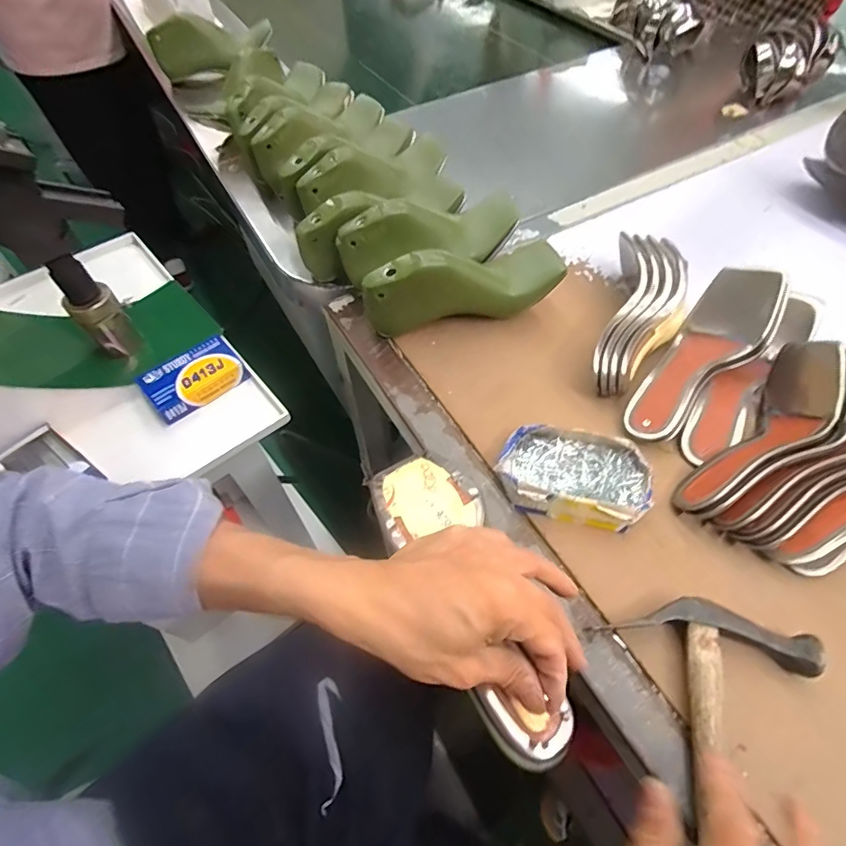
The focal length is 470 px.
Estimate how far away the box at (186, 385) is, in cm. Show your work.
Opposite edges: (149, 404), (239, 355)
Actual span: about 13.2 cm
Span in pixels = sqrt((239 - 149)^2 + (404 - 355)^2) = 102 px
Depth = focal length * actual span / span in pixels = 470 * 13.2 / 102 = 60.8 cm
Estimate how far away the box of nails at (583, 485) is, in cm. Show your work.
Opposite edges: (497, 460), (652, 494)
Actual span: about 14.5 cm
Span in pixels = sqrt((652 - 497)^2 + (494 - 460)^2) = 159 px
Depth = focal length * actual span / span in pixels = 470 * 14.5 / 159 = 42.9 cm
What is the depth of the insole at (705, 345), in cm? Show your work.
Opposite edges: (770, 271), (650, 441)
Actual span: about 21.3 cm
Span in pixels = sqrt((770 - 650)^2 + (441 - 271)^2) = 208 px
Depth = focal length * actual span / span in pixels = 470 * 21.3 / 208 = 48.1 cm
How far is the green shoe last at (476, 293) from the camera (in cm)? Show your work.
Opposite edges: (362, 301), (566, 266)
Actual span: about 22.9 cm
Span in pixels = sqrt((566 - 362)^2 + (301 - 266)^2) = 207 px
Depth = focal length * actual span / span in pixels = 470 * 22.9 / 207 = 52.0 cm
